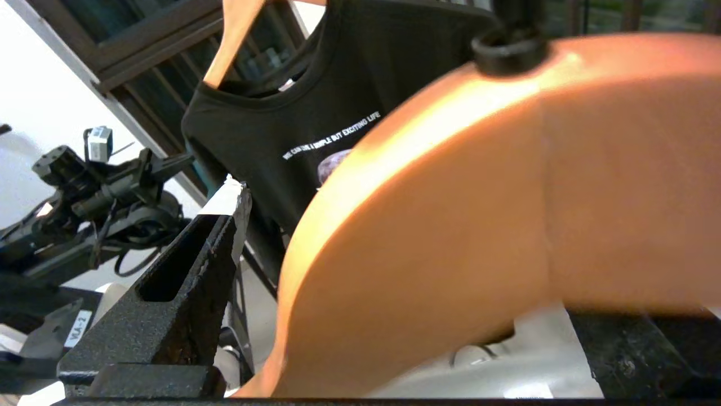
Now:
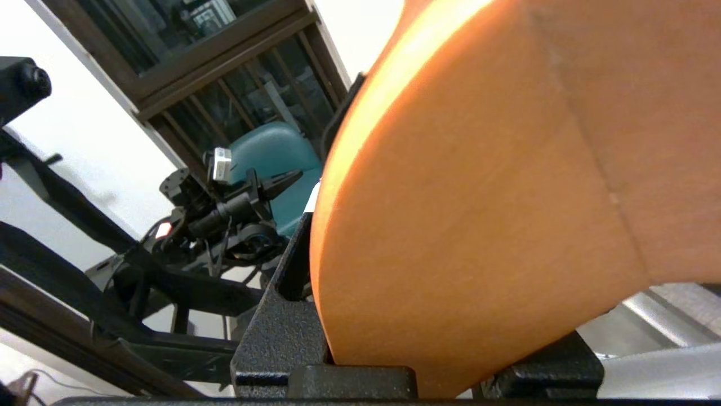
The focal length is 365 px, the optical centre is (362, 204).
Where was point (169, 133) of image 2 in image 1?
[133, 106]
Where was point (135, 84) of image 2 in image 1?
[94, 54]
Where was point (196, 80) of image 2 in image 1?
[159, 52]
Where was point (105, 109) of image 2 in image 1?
[61, 78]
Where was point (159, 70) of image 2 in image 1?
[120, 40]
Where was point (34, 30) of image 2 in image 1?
out of view
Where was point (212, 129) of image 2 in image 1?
[177, 102]
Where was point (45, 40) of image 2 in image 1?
out of view
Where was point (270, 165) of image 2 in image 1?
hidden
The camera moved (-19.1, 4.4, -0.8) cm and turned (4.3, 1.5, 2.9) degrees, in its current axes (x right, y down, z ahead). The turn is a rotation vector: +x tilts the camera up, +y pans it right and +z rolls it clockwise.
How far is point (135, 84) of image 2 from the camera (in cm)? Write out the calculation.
Same point in image 1: (94, 54)
Lens distortion: small
Without the rotation = (94, 54) rotated by (-4.3, -1.5, -2.9) degrees = (80, 96)
Parallax in x = 80 - 135 = -55 px
Pixels from centre = 80 - 362 = -282 px
Depth = (focal length × move right - pixels from centre × move ahead) / parallax = (365 × (-19.1) - (-282) × (-0.8)) / (-55) = (-6971.5 - 225.6) / (-55) = -7197.1 / (-55) = 130.9 cm
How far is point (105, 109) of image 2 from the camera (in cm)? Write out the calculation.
Same point in image 1: (61, 78)
Lens distortion: small
Without the rotation = (61, 78) rotated by (-4.3, -1.5, -2.9) degrees = (46, 121)
Parallax in x = 46 - 105 = -59 px
Pixels from centre = 46 - 362 = -316 px
Depth = (focal length × move right - pixels from centre × move ahead) / parallax = (365 × (-19.1) - (-316) × (-0.8)) / (-59) = (-6971.5 - 252.8) / (-59) = -7224.3 / (-59) = 122.4 cm
